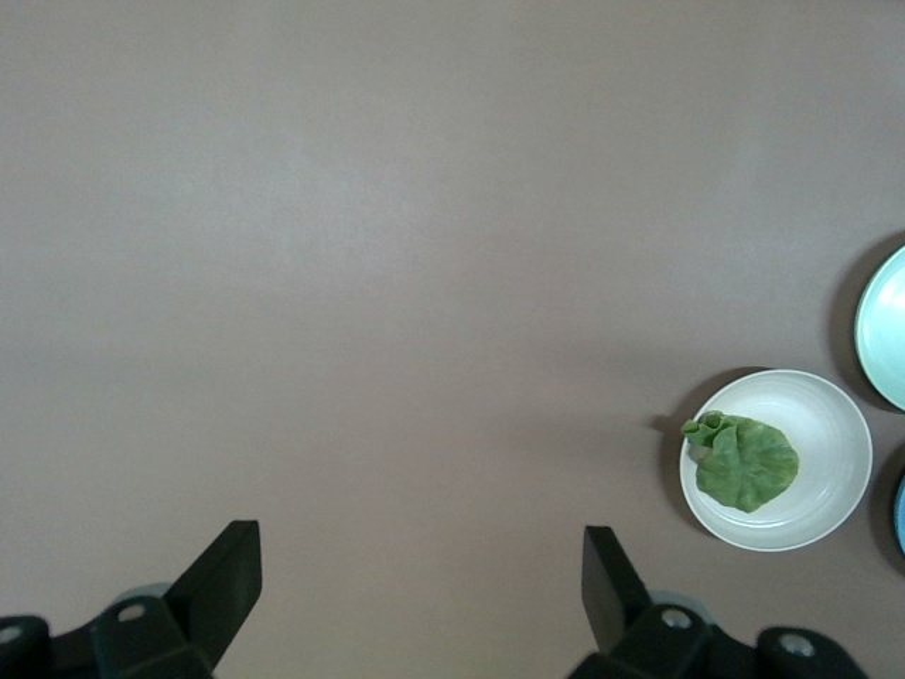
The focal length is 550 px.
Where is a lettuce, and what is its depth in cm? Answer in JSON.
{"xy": [745, 459], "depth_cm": 57.6}
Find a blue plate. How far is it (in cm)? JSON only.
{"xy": [881, 310], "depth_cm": 55.9}
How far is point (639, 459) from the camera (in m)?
0.600
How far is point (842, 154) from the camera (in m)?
0.551
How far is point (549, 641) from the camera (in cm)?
63.1
